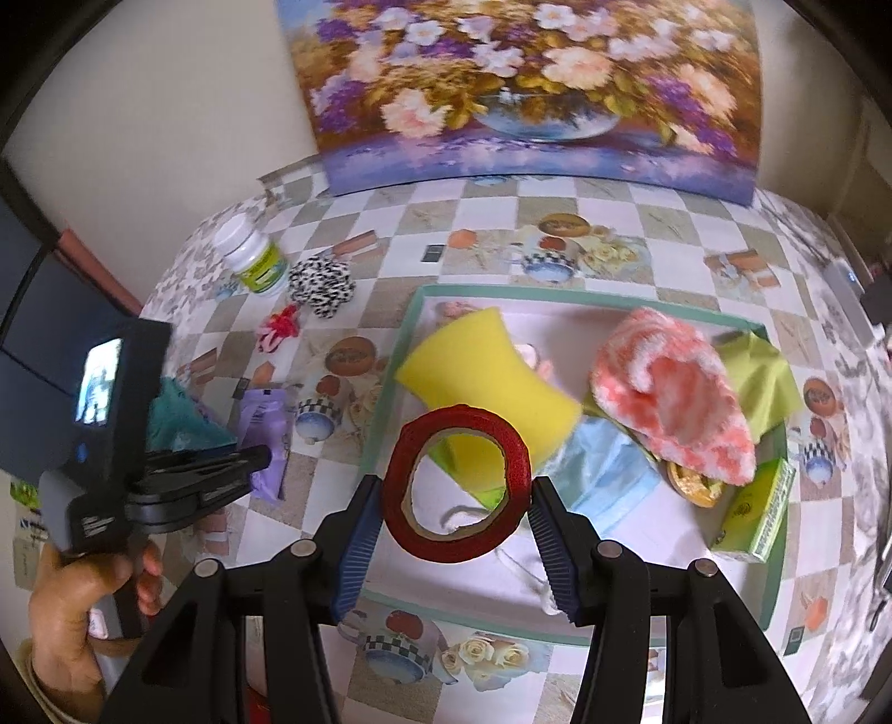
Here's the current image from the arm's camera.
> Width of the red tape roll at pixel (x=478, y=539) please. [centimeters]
5.0 centimeters
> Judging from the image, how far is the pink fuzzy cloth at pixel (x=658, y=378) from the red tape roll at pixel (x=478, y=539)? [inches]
4.9 inches
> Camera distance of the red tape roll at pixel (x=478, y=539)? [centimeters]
10.8 centimeters
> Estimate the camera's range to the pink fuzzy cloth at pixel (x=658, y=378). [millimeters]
157 millimeters
